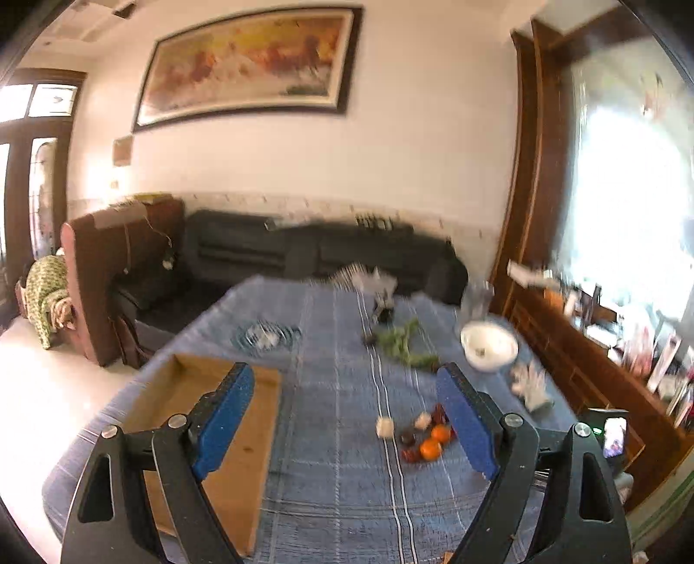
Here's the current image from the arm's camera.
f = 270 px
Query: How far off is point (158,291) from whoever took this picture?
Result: Close to 126.7cm.
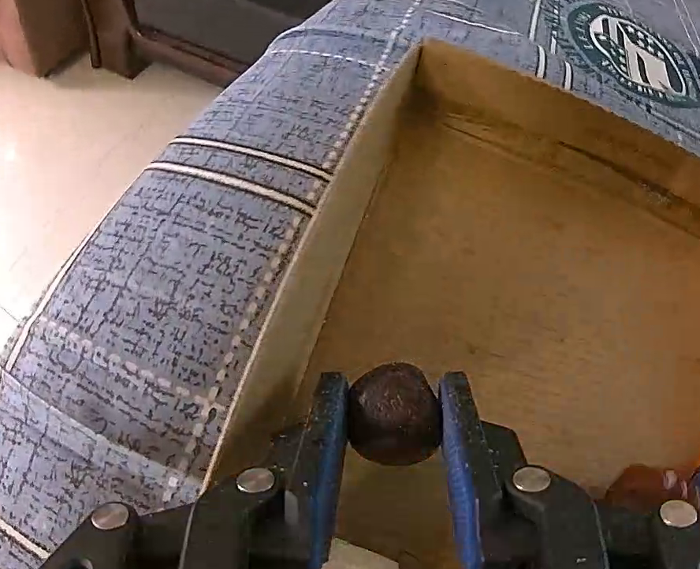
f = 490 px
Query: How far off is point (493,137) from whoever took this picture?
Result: Close to 19.1cm.
